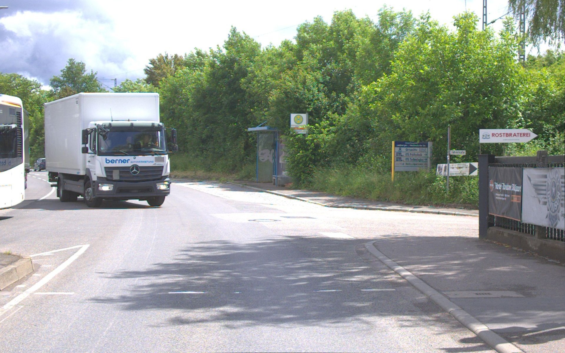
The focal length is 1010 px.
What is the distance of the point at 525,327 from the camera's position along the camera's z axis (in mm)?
8392

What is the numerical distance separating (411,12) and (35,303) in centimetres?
3252

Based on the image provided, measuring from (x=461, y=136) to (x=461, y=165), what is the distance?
176 cm

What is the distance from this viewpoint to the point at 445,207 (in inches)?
1297

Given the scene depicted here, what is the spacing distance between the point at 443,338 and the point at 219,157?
2339 inches

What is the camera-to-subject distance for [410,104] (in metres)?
38.0

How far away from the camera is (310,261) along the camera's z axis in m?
14.2

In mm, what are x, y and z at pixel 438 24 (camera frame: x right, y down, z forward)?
(5575, -5219, 35595)

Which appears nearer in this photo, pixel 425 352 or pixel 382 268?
pixel 425 352

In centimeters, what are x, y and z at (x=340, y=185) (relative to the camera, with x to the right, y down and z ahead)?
(248, 53, 4206)

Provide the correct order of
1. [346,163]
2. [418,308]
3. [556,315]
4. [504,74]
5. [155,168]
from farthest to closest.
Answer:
[346,163], [504,74], [155,168], [418,308], [556,315]

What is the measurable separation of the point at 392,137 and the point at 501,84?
4353 millimetres

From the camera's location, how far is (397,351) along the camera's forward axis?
25.6ft

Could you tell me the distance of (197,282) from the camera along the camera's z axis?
1200cm

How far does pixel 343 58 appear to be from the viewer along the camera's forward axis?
48498mm

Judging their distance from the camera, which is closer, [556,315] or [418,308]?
[556,315]

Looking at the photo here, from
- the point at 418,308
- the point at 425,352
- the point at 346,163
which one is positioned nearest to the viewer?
the point at 425,352

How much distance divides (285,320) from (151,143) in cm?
2266

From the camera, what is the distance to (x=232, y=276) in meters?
12.5

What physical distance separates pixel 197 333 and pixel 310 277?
380cm

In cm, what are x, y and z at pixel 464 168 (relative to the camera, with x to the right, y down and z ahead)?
(625, -13, 3430)

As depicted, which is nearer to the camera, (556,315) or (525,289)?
(556,315)

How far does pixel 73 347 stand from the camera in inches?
313
